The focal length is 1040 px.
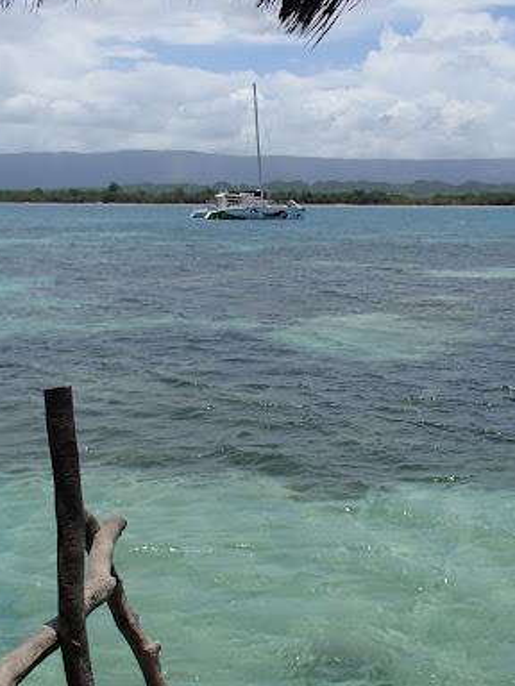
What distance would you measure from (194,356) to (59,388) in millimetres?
14957

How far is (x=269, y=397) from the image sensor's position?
580 inches

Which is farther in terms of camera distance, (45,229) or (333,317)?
(45,229)

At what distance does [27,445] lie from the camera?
12.0 m

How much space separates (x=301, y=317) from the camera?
24135mm

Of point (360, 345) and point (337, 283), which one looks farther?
point (337, 283)

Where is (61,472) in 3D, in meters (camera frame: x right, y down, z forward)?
(-0.68, 0.45, 3.61)

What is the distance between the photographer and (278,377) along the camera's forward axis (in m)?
16.4

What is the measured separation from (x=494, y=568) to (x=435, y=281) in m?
25.6

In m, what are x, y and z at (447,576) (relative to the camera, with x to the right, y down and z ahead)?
(1.53, 1.87, 8.19)

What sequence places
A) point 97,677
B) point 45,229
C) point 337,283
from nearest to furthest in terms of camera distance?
point 97,677, point 337,283, point 45,229

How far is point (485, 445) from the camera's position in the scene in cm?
1200

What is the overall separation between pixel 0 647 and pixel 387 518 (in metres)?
3.86

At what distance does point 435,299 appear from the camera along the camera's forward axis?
28.0m

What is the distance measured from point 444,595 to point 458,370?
954 centimetres

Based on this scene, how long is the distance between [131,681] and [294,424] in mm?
6871

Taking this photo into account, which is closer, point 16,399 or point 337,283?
point 16,399

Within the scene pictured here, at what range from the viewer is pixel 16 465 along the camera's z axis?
438 inches

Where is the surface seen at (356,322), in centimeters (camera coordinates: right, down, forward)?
(221, -46, 2303)

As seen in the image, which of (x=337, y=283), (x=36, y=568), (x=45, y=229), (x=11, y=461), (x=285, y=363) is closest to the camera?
(x=36, y=568)

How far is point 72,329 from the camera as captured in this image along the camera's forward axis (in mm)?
22186

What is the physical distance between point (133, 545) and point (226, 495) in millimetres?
1630

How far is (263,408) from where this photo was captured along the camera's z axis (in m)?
14.0
